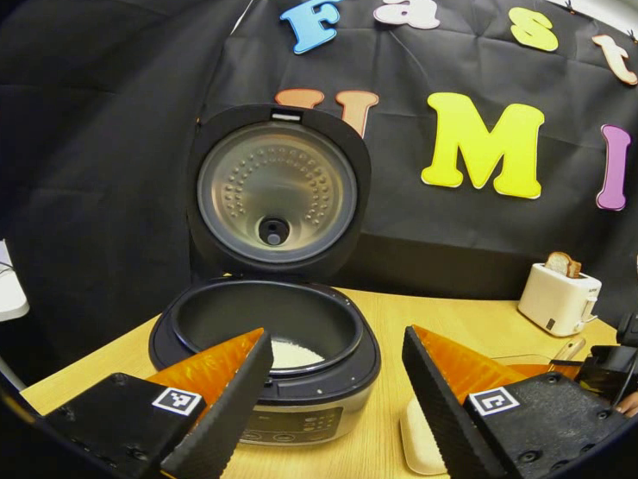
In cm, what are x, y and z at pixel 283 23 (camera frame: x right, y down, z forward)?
(-15.8, -87.0, 68.2)

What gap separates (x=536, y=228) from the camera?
0.535 meters

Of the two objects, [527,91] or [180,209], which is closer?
[527,91]

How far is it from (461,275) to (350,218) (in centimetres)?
48.7

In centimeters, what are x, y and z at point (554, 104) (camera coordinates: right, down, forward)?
(62.8, -39.8, 43.4)

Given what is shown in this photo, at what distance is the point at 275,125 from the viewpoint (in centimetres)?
25.1

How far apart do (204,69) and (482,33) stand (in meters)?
0.922

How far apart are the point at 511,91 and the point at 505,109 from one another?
0.072 meters

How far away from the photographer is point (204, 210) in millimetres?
299

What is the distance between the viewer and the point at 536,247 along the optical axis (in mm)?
546

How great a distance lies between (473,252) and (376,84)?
1.923 feet

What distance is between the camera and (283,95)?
0.706m

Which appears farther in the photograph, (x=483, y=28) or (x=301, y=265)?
(x=483, y=28)

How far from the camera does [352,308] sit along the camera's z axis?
29.6 cm

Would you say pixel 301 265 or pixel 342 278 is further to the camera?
pixel 342 278

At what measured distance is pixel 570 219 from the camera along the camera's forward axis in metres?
0.486

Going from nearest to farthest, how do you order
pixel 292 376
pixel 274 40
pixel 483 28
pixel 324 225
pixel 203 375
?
pixel 203 375, pixel 292 376, pixel 324 225, pixel 483 28, pixel 274 40

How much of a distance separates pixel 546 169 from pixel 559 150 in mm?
80

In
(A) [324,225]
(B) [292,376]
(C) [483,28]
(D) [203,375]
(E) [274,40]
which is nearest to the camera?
(D) [203,375]

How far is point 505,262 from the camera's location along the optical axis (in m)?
0.594

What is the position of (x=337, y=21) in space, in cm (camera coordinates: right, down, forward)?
(3.8, -81.7, 62.7)

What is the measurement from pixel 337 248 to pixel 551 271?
1.773 ft

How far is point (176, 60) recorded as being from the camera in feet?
2.023
